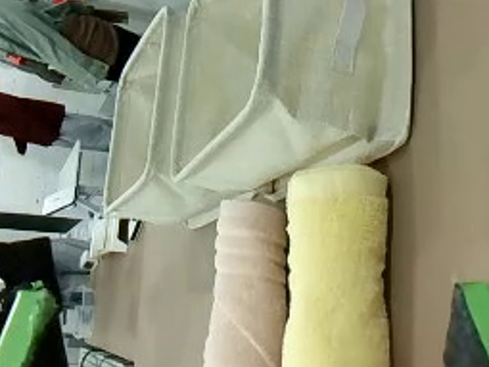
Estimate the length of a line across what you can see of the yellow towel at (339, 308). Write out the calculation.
Real size: about 7.0 cm
Opposite edges: (290, 305), (383, 311)
Size in pixels = sqrt((383 - 290)^2 + (311 - 305)^2) = 93 px
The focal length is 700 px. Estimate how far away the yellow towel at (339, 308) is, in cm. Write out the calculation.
Distance from the camera = focal length * real size / size in pixels = 700 * 7.0 / 93 = 52.7 cm
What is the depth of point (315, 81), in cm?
50.7
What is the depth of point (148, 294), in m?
1.216
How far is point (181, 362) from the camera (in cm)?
97.3
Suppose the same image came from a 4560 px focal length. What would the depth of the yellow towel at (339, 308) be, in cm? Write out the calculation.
Distance from the camera = focal length * real size / size in pixels = 4560 * 7.0 / 93 = 343.2 cm
